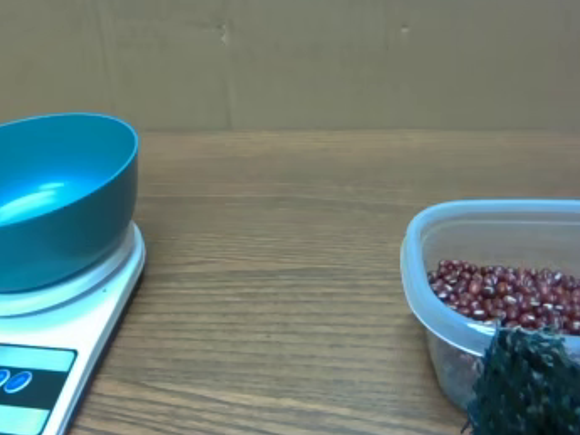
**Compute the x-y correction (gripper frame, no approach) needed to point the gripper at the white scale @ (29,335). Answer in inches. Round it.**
Left: 5 inches and down: 7 inches.

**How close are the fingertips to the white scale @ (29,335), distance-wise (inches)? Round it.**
11 inches.

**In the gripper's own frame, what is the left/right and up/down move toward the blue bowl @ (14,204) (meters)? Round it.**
Left: 0.17 meters and down: 0.15 meters.

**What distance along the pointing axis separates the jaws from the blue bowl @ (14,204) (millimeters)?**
311 millimeters.

